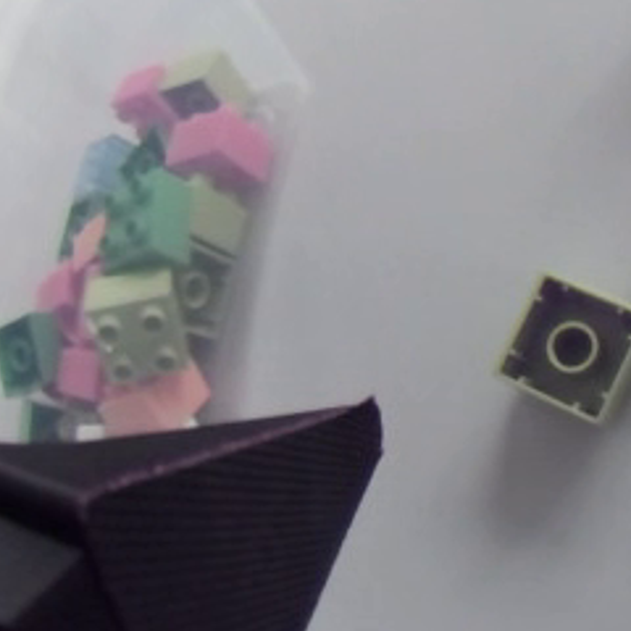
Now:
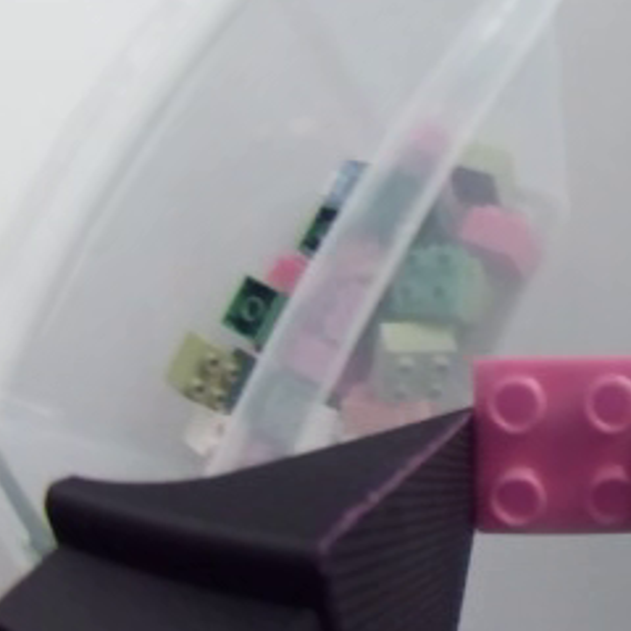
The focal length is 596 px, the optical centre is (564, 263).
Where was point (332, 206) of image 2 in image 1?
[81, 200]
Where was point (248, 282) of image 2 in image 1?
[10, 327]
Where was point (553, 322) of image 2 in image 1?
[318, 224]
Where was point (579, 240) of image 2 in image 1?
[331, 116]
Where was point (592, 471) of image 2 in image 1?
moved
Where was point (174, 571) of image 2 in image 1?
on the gripper
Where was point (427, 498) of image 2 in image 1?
on the gripper
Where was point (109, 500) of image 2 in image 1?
on the gripper
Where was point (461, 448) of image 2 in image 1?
on the gripper
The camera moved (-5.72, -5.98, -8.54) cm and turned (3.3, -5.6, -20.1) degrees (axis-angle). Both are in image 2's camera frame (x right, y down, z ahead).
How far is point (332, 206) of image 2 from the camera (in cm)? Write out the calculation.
In image 1: (81, 200)
Lens distortion: too large to triangulate
Depth ≈ 33.0 cm
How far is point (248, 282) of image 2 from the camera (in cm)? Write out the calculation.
In image 1: (10, 327)
Lens distortion: too large to triangulate
Depth ≈ 28.6 cm
